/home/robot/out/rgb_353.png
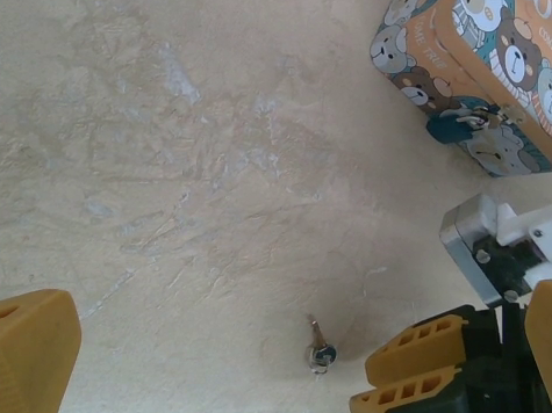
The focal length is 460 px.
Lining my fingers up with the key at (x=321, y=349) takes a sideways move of 0.012 m to the right.
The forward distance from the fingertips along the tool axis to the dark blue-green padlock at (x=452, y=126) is 0.240 m.
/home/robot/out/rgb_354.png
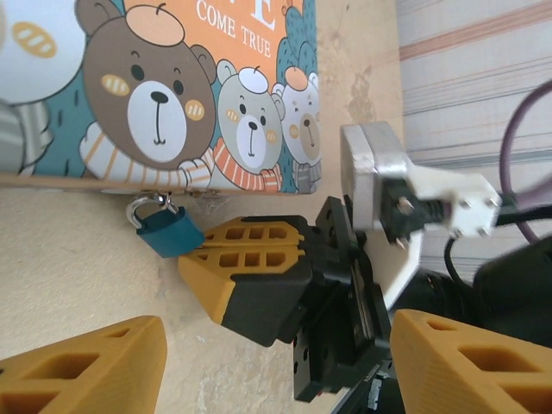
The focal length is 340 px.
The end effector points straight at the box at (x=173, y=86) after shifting 0.037 m to the left and 0.058 m up.
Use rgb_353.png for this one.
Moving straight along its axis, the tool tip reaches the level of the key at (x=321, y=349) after 0.116 m.
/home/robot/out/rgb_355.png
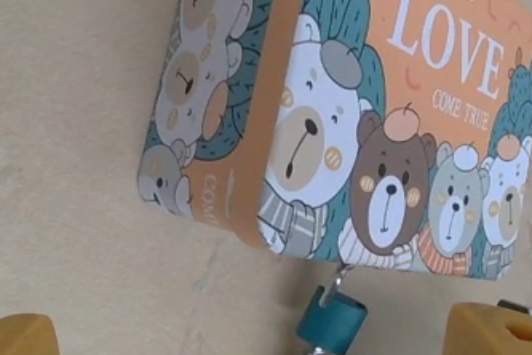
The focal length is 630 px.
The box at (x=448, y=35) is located 0.190 m from the end effector's fingertips.
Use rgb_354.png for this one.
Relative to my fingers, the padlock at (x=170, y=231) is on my left.
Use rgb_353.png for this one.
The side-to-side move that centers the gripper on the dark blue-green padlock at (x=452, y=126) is 0.111 m to the right.
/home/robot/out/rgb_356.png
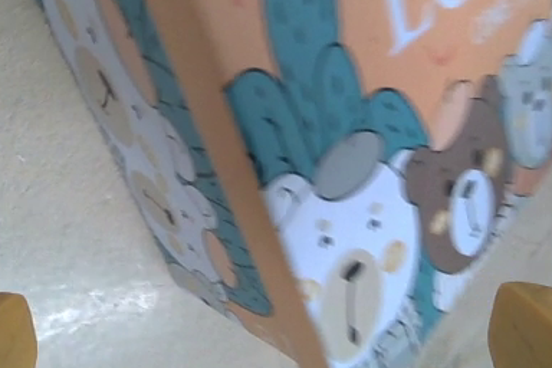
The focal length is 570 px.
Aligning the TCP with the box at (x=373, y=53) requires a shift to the right.
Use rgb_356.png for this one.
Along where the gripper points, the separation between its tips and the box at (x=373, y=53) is 0.047 m.
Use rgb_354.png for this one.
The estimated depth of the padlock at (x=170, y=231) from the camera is 0.158 m.
